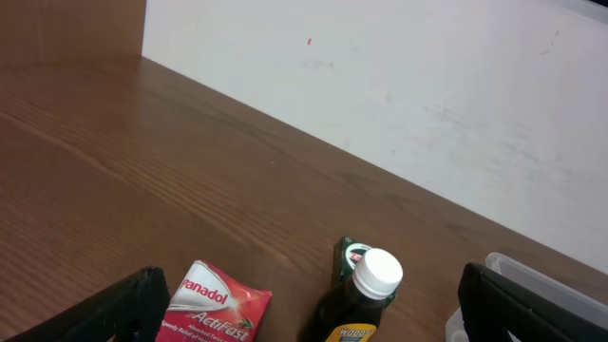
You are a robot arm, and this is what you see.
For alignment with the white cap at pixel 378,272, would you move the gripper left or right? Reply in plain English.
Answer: That's right.
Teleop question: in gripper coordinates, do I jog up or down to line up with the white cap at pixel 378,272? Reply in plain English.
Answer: To aim directly at the white cap at pixel 378,272, the end effector must shift, in its own frame, down.
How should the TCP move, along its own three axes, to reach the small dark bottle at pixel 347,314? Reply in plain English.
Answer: Move 1.2 inches right, 4.4 inches down and 3.1 inches forward.
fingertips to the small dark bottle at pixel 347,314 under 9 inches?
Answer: Yes.
